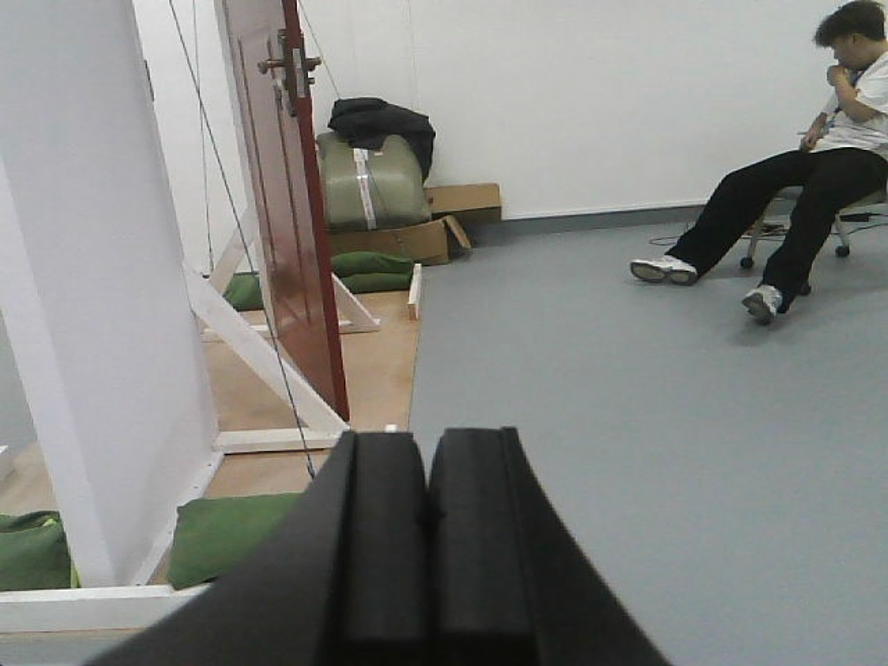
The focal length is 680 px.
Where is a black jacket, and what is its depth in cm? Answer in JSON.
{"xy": [378, 124], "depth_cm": 381.4}
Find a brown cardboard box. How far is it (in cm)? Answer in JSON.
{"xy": [466, 206], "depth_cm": 391.0}
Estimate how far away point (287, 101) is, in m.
2.097
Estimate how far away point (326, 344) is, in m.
2.146
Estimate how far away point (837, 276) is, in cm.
303.2
